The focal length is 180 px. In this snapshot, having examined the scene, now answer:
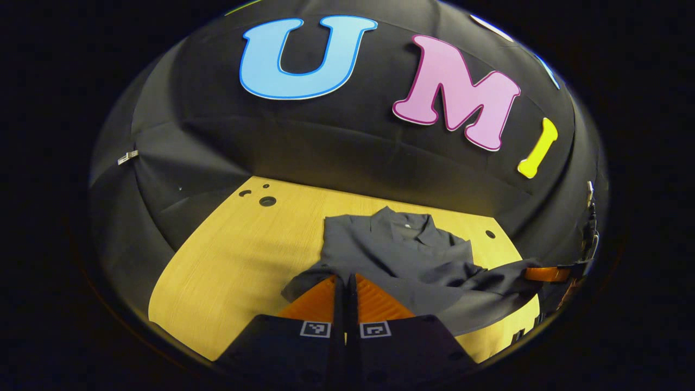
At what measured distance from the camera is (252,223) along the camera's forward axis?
16.51 inches

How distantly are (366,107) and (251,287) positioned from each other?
0.506 m

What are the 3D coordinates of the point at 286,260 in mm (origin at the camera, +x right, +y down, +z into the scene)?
(-132, 148, 342)

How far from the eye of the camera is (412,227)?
504 millimetres

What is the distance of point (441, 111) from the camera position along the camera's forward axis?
325 mm

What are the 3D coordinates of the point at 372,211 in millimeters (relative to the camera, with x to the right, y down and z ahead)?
(81, 41, 549)

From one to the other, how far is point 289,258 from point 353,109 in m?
0.414

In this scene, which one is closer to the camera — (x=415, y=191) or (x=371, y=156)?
(x=371, y=156)

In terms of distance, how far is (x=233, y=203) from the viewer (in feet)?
1.553

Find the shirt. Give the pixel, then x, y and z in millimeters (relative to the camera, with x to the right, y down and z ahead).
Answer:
[402,255], at (135, 154, 395)

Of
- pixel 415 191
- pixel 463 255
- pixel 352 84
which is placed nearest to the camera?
pixel 352 84

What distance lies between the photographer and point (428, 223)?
513mm

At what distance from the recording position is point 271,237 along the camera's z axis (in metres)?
0.390

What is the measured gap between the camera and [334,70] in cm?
28.3

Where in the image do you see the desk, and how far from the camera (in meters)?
(227,260), 0.298 meters

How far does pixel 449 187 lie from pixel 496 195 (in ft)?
0.797

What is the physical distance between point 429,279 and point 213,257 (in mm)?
504

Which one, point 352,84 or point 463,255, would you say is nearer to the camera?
point 352,84

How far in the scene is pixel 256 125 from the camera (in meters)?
0.403
